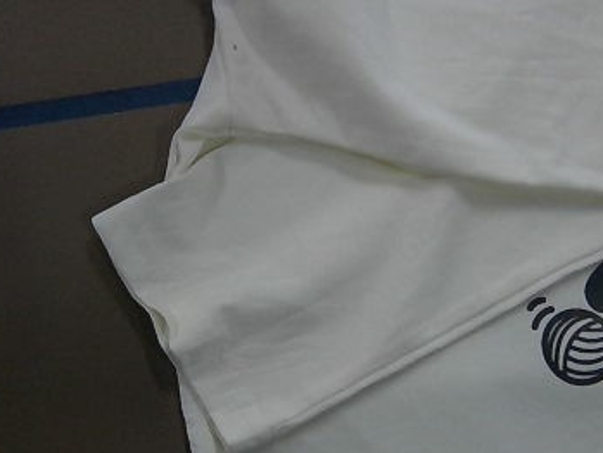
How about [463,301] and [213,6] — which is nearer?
[463,301]

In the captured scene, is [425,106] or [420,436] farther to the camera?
[425,106]

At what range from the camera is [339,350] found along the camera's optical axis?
0.321 m

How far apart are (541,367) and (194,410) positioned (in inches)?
5.48

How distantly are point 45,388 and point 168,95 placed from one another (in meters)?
0.131

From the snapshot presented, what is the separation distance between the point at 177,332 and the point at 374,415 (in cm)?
8.5

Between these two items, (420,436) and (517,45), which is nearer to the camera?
(420,436)

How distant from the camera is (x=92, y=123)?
34.1cm

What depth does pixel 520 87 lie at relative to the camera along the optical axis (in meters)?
0.343

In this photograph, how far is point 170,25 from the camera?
0.353 meters

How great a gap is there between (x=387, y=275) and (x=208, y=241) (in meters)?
0.075

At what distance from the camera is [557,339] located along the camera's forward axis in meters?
0.321

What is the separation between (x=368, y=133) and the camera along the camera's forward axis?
33.8 centimetres

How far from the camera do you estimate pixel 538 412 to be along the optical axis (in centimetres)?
31.5

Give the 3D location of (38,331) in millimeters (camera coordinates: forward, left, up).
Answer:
(321, 105, -42)

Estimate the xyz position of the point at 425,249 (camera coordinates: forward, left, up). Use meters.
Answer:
(0.329, -0.051, -0.010)

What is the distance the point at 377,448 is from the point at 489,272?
0.084 metres

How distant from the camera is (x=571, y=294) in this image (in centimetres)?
32.4

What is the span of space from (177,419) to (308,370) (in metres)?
0.055

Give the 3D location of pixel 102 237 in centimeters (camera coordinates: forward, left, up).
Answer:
(32.7, 8.0, -0.5)

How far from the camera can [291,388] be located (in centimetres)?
31.7
